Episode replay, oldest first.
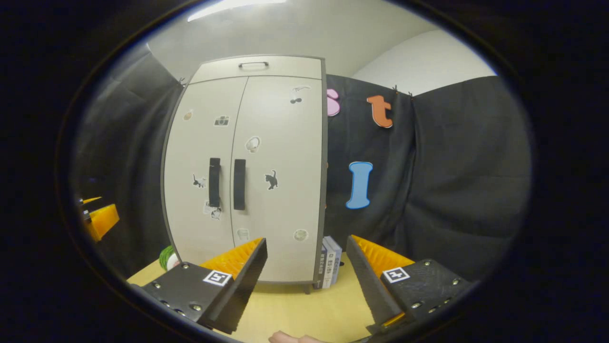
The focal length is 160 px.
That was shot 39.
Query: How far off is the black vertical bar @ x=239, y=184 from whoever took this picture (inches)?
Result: 14.8
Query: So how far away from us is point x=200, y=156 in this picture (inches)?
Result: 15.0
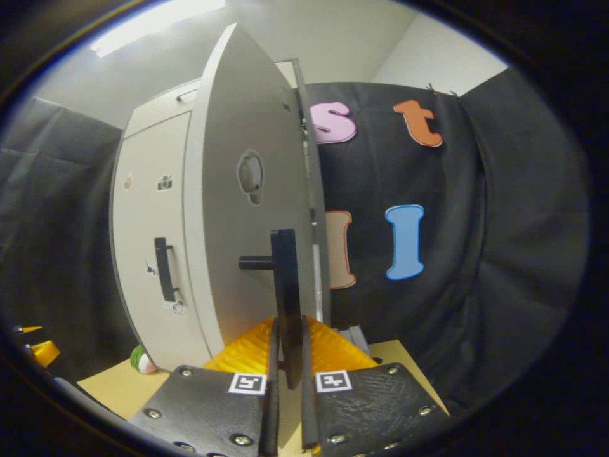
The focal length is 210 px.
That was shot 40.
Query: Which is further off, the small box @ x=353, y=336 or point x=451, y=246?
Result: point x=451, y=246
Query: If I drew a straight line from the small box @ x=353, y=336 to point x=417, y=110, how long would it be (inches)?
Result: 43.6
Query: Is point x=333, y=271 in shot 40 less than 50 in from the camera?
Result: Yep.
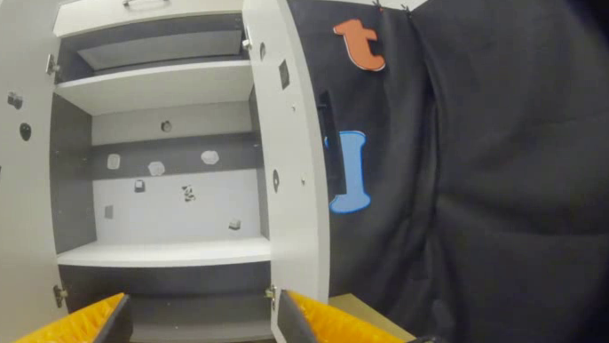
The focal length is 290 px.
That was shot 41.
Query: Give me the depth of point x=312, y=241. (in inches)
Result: 12.4
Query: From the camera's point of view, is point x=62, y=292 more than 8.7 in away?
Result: Yep.
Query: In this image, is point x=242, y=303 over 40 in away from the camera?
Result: Nope.
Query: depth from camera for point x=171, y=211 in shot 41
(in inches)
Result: 29.6
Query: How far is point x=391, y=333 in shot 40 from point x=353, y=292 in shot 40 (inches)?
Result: 12.9
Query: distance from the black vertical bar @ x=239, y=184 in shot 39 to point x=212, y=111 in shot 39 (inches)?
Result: 11.3
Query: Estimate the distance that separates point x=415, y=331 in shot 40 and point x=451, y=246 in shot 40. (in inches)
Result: 18.3
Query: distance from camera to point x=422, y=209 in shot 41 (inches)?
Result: 43.9
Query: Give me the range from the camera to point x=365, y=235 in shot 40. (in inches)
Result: 28.0
